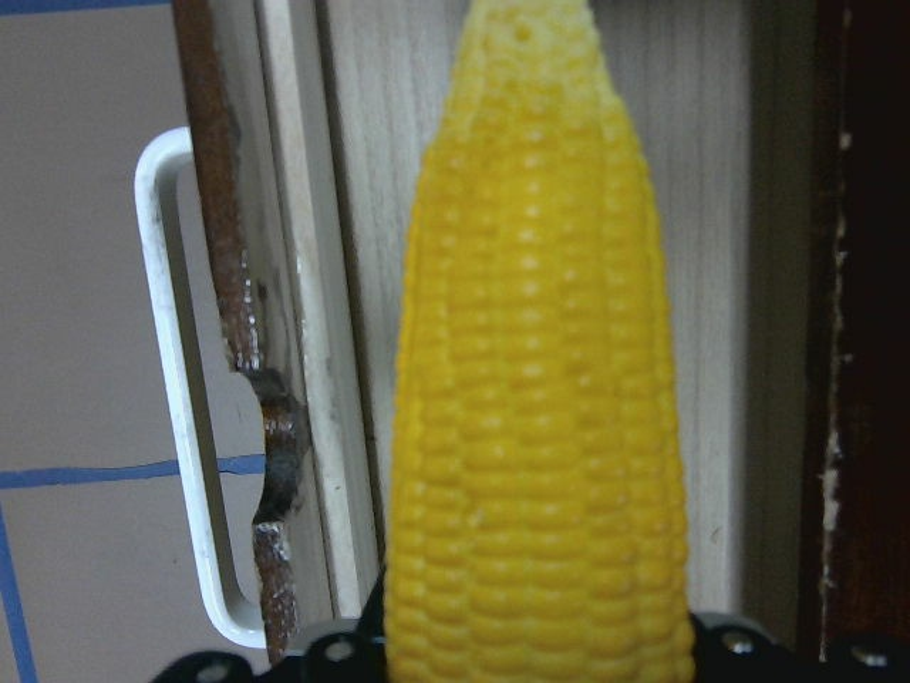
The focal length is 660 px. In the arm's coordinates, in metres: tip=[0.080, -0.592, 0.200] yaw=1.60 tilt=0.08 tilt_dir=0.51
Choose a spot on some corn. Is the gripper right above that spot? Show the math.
Corn: pixel (538, 525)
Going straight down, the gripper lands at: (468, 382)
Offset right in the image ≈ -0.001 m
Offset up in the image ≈ 0.038 m, ignoring height (the point only appears below the landing spot because of the viewpoint)
Image right, in the arm's axes = (cos(yaw), sin(yaw)) = (cos(1.60), sin(1.60)) = (-0.029, 1.000)
Image up, in the arm's axes = (-sin(yaw), cos(yaw)) = (-1.000, -0.029)
Move = offset right * image right + offset up * image up = -0.001 * (-0.029, 1.000) + 0.038 * (-1.000, -0.029) = (-0.038, -0.002) m
Target = tip + move = (0.080, -0.592) + (-0.038, -0.002) = (0.042, -0.594) m
Distance to move = sqrt((-0.038)^2 + (-0.002)^2) = 0.038 m
Lined up (within 0.02 m)? 0.038 >= 0.02, so no
